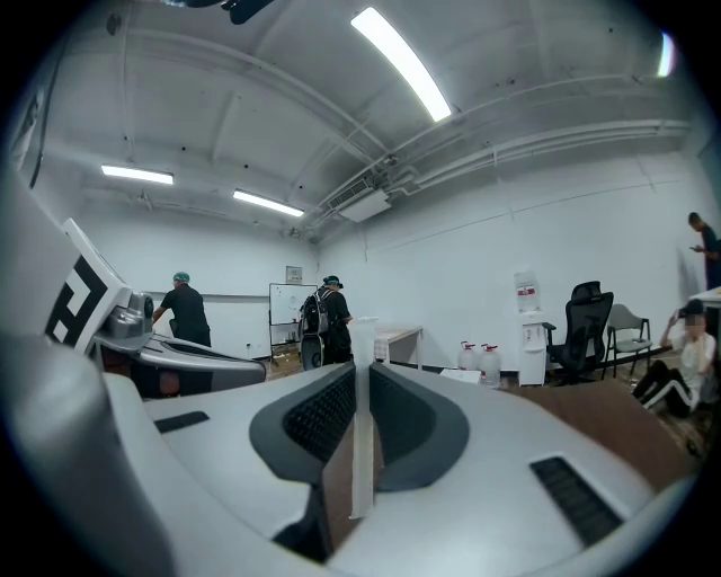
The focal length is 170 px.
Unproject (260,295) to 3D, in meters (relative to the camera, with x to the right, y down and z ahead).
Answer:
(-2.644, 0.311, 4.034)

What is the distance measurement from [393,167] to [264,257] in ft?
12.449

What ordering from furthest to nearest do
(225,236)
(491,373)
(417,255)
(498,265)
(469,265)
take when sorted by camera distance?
(225,236) > (417,255) > (469,265) > (498,265) > (491,373)

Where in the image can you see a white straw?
(363,427)

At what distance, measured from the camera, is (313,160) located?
2.627m

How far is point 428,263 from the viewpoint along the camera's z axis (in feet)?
9.285

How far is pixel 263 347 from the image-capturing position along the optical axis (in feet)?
12.796

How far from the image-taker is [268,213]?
3.808 metres

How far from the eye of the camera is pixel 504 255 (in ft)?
6.569

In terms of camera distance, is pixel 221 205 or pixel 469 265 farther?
pixel 221 205

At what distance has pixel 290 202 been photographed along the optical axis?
3440mm

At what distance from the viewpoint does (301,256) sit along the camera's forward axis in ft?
16.266

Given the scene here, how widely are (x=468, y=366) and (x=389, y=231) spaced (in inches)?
110.50

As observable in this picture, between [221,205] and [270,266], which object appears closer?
[221,205]

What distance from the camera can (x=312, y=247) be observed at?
17.248ft

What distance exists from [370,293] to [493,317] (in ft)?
7.855

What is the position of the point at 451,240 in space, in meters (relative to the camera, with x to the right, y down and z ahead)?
(1.440, -0.707, 2.569)

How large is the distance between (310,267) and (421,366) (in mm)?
4073
